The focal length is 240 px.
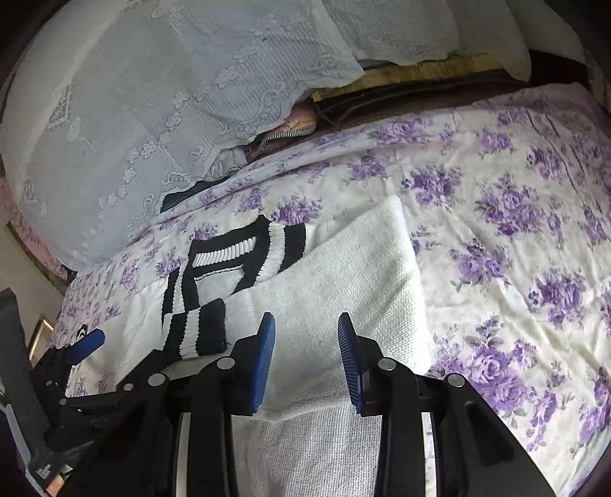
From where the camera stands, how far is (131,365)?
8.59 inches

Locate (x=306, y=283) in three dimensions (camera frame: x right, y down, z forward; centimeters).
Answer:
(-0.1, 1.9, 18.9)

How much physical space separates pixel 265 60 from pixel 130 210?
0.554 metres

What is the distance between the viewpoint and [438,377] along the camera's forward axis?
0.108 metres

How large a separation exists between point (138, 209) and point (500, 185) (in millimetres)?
776

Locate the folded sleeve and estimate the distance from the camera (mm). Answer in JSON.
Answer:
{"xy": [343, 291], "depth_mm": 168}

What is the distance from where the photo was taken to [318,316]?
0.539 feet

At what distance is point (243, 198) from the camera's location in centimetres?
31.9

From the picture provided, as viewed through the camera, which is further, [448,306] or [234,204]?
[234,204]

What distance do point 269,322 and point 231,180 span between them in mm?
286

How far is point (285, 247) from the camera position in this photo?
24.2 cm

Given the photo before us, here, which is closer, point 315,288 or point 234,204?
point 315,288

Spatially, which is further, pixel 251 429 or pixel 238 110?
pixel 238 110

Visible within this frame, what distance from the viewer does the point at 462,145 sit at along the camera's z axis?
0.187m

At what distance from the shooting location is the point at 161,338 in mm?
228

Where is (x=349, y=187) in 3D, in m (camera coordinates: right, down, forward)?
(0.045, -0.078, 0.241)

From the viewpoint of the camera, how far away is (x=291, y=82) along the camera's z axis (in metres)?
0.319

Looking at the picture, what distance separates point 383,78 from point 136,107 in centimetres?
53.6

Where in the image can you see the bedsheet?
(516, 229)
